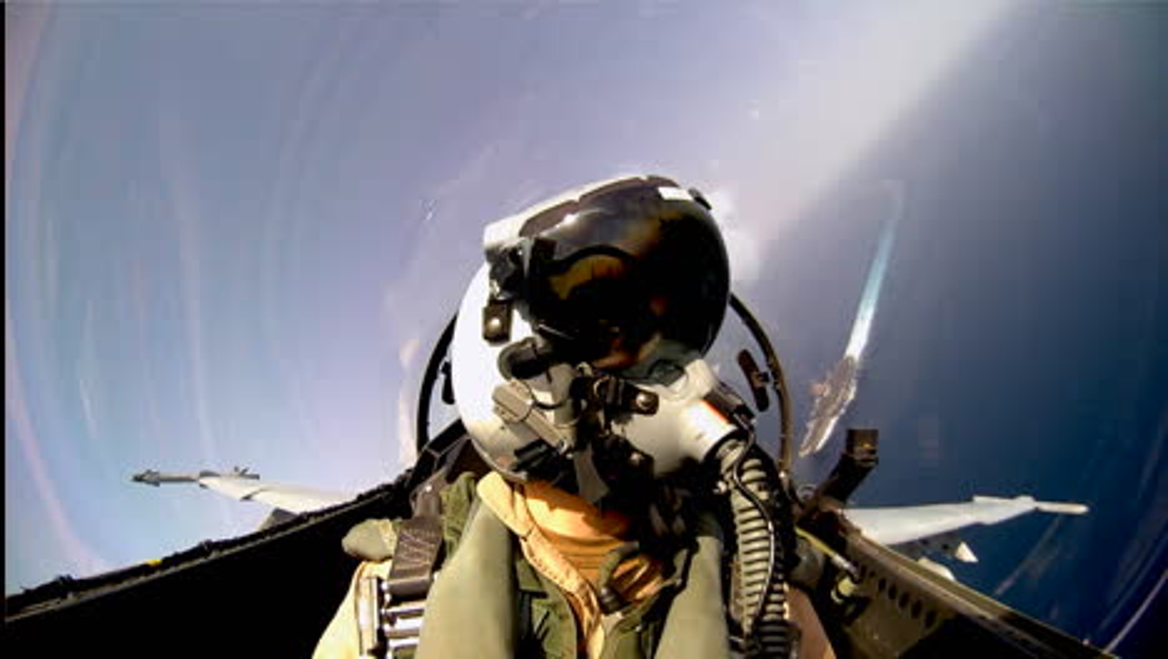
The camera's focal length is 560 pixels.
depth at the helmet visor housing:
53.5 centimetres.
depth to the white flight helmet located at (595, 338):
54.1 centimetres.
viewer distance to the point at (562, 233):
53.9 centimetres.
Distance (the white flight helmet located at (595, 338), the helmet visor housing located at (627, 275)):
6.7 centimetres.
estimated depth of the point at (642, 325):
54.2 centimetres.
